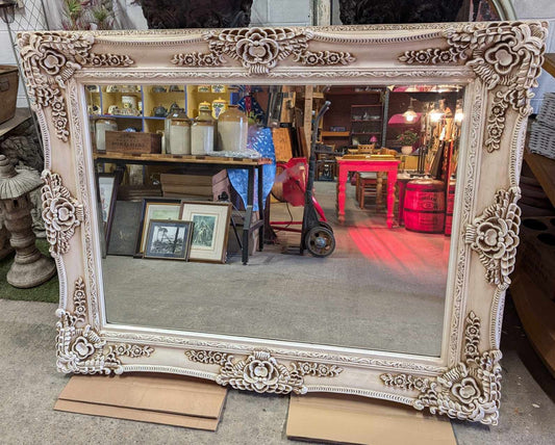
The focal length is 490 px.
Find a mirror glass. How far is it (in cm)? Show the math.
Location: (304, 200)
Opposite edges: (98, 193), (448, 225)
Size in the image = √((448 - 98)² + (225 - 193)²) = 351 px
True size ≈ 92.0 cm
Distance = focal length × true size / size in the image = 490 × 92.0 / 351 = 128.4 cm
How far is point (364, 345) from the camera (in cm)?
119.2
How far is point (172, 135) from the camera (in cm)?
127.7
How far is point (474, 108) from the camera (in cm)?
103.9
